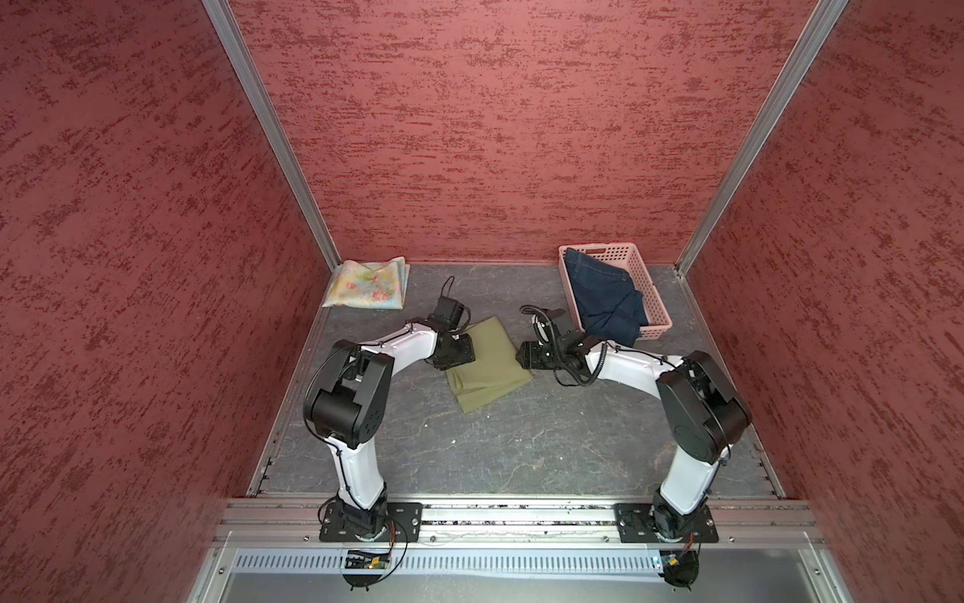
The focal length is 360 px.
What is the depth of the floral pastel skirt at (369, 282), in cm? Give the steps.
Endpoints: (330, 282), (408, 282)
True span ≈ 23.9 cm
Apparent span = 408 - 330 = 78 px
Depth = focal length * true span / apparent span = 360 * 23.9 / 78 = 110.3 cm
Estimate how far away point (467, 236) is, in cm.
118.2
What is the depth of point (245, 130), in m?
0.827
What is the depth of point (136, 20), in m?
0.573
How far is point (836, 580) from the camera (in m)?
0.707
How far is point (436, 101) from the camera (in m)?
0.857
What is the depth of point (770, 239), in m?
0.898
